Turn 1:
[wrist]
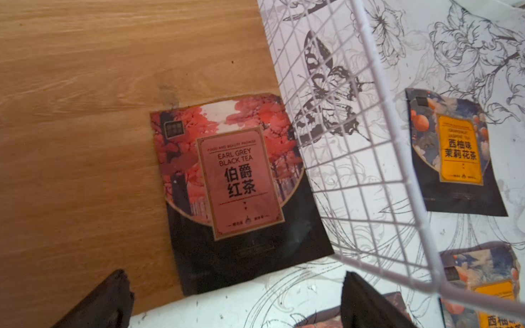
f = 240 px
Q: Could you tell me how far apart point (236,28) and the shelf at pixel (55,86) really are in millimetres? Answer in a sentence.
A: I get 102 mm.
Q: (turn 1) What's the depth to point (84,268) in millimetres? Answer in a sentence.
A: The depth is 99 mm.
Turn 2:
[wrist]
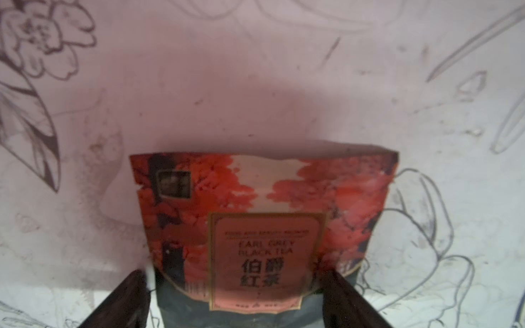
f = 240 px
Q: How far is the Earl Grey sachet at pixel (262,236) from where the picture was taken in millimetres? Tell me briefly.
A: Somewhere near 81 mm.
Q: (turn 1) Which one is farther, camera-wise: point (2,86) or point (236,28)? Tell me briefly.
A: Point (236,28), by depth.
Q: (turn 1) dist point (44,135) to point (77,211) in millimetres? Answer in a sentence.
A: That's roughly 37 mm.
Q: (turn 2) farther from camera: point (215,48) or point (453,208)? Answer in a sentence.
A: It's point (453,208).
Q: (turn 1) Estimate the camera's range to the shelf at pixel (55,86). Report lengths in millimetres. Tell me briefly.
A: 104 mm, roughly.
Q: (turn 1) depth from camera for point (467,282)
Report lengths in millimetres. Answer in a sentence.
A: The depth is 183 mm.
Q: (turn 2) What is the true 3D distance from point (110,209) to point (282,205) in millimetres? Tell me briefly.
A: About 58 mm.
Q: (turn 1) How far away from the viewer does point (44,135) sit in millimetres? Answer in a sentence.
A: I'd say 100 mm.
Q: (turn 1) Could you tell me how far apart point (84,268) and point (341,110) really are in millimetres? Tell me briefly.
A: ~170 mm
